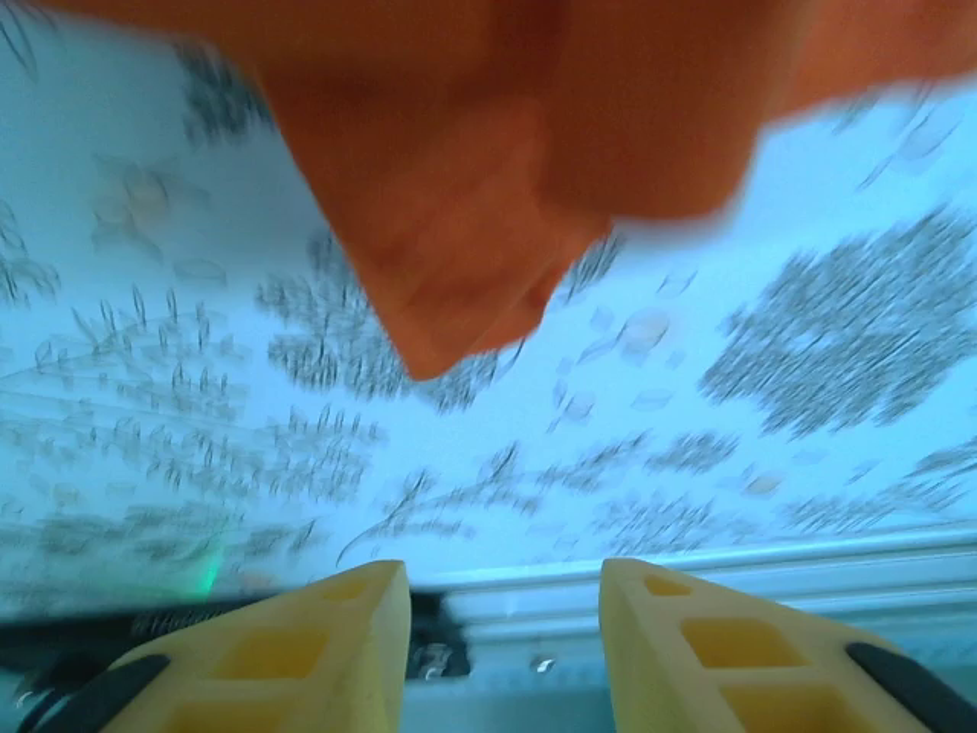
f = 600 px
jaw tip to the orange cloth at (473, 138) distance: 68 millimeters
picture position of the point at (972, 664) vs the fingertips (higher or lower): lower
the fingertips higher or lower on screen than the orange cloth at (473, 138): lower
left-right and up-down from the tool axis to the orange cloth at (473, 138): 5 millimeters left, then 64 millimeters up
